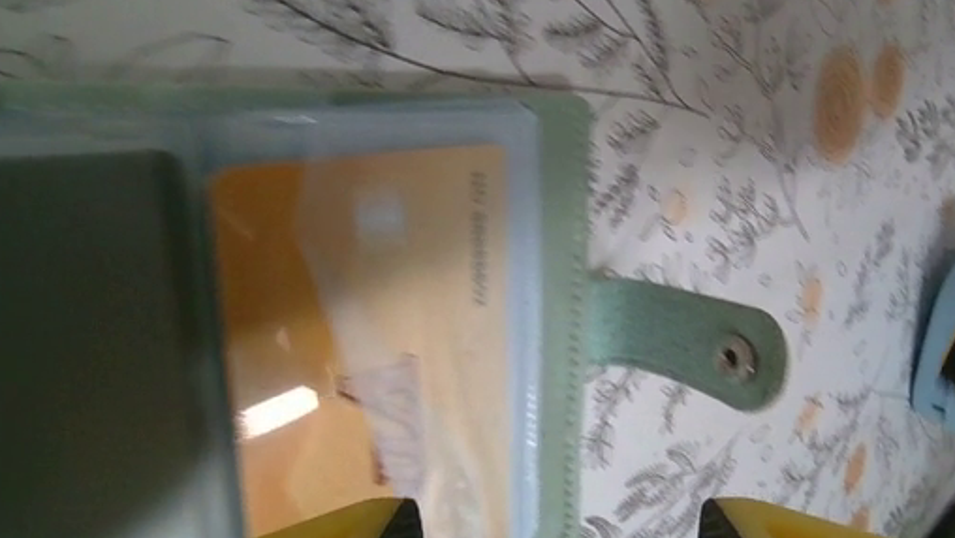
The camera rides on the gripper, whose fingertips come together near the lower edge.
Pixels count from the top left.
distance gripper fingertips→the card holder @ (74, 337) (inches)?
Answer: About 2.6 in
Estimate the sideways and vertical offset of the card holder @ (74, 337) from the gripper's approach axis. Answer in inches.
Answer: Left 2.4 in / up 1.0 in
